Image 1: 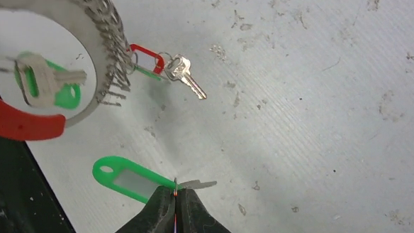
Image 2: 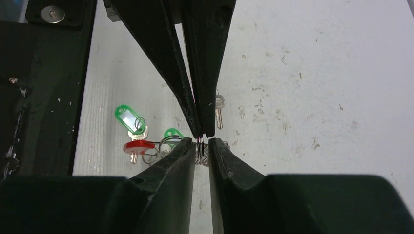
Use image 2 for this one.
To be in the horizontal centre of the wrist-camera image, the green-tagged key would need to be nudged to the right.
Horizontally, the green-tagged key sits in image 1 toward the left.
